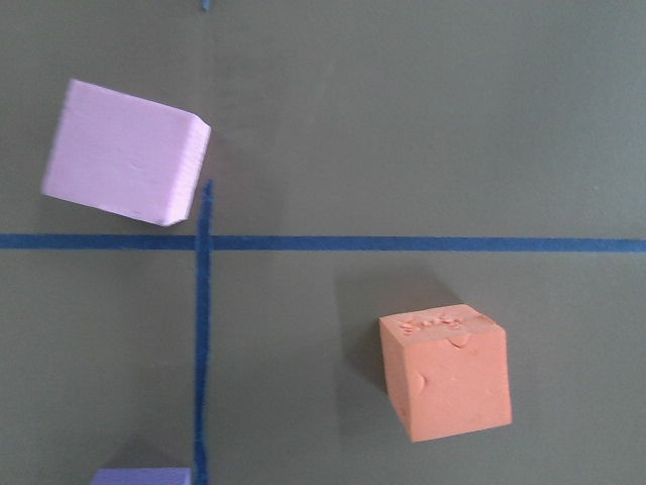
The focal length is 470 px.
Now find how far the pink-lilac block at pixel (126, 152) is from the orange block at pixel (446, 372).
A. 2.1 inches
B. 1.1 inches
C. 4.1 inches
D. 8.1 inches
D
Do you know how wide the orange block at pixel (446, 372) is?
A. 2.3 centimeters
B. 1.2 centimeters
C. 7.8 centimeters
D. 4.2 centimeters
C
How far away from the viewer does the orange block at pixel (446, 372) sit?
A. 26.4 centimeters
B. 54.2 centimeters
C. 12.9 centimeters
A
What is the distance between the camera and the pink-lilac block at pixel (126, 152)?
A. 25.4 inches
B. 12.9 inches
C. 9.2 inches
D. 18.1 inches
C
